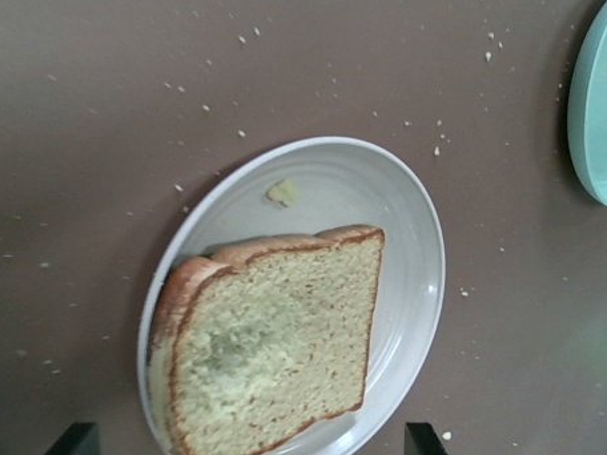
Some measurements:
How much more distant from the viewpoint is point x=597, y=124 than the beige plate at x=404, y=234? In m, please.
0.115 m.
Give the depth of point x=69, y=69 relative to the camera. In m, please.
0.203 m.
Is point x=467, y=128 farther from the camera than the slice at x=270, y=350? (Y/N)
Y.
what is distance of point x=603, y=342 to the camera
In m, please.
0.567 m.
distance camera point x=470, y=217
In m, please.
0.376 m.
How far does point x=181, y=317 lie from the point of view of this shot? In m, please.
0.217 m.
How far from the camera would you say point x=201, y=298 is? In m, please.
0.221 m.
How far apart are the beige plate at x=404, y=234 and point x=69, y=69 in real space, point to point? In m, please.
0.208 m.
